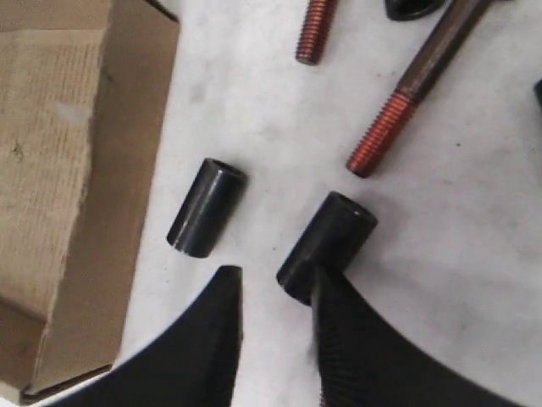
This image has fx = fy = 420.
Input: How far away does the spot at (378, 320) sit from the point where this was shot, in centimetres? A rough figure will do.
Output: 9
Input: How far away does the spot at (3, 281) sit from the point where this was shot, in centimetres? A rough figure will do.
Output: 21
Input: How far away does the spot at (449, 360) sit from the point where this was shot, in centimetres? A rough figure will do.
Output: 12
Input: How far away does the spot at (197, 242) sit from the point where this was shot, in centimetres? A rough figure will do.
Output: 15
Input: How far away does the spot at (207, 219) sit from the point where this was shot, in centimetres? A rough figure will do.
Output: 15
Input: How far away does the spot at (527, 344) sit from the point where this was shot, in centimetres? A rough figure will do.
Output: 11
